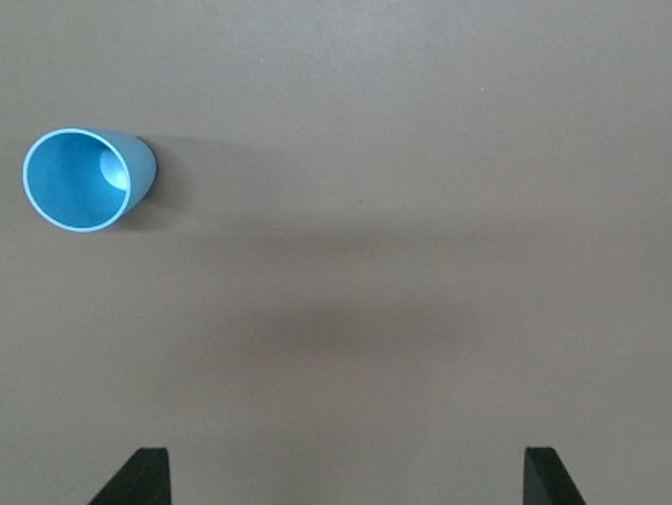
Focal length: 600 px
Question: please estimate depth for the surface at 505,352
A. 613 millimetres
B. 162 millimetres
C. 83 millimetres
D. 315 millimetres
Answer: A

Question: Give me the direct distance from the surface at 50,405 to the surface at 629,405.
A. 865 millimetres
B. 300 millimetres
C. 427 millimetres
D. 608 millimetres
Answer: D

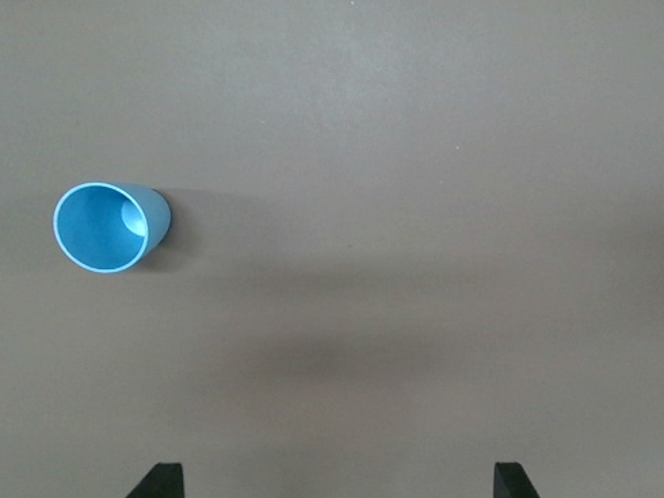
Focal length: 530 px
Question: please estimate depth for the surface at 301,444
A. 1352 millimetres
B. 288 millimetres
C. 624 millimetres
Answer: C

Question: Give me the direct distance from the surface at 430,436 to the surface at 301,444.
A. 45 millimetres
B. 290 millimetres
C. 84 millimetres
D. 156 millimetres
Answer: D

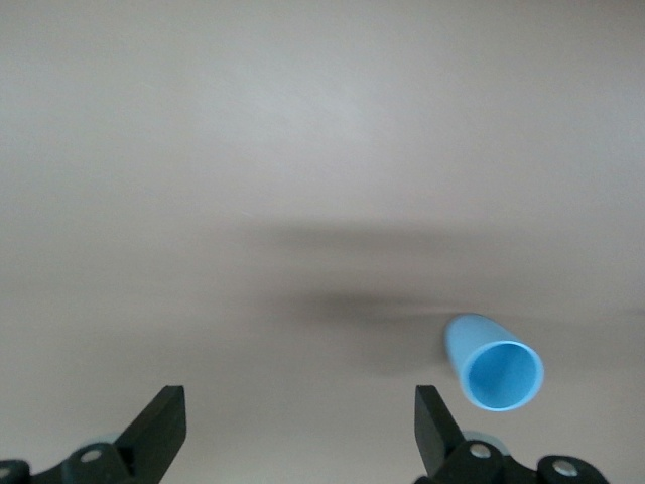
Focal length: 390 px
Question: please estimate depth for the surface at 291,415
A. 289 millimetres
B. 523 millimetres
C. 945 millimetres
D. 160 millimetres
Answer: B

Question: Give me the direct distance from the surface at 291,415 to the surface at 343,443.
A. 48 millimetres
B. 138 millimetres
C. 233 millimetres
D. 82 millimetres
Answer: D

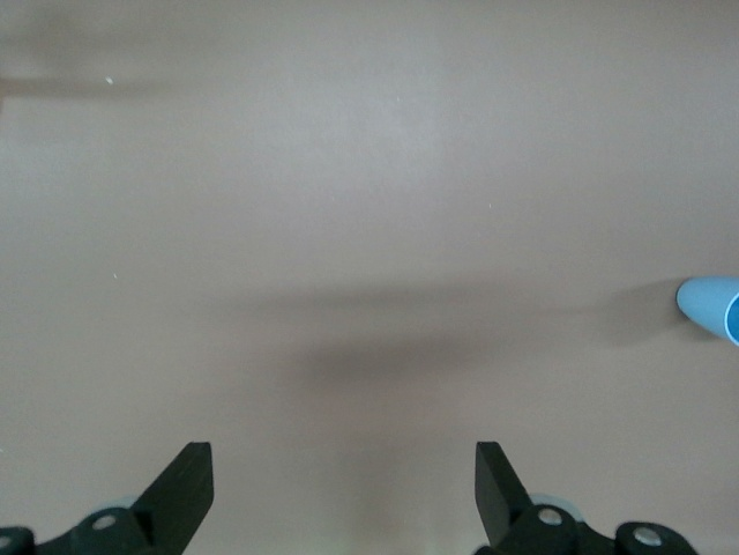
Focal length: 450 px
Question: please estimate depth for the surface at 253,217
A. 1081 millimetres
B. 577 millimetres
Answer: B

Question: Give me the direct distance from the surface at 408,263 to the surface at 177,508.
A. 485 millimetres
B. 1846 millimetres
C. 946 millimetres
Answer: A

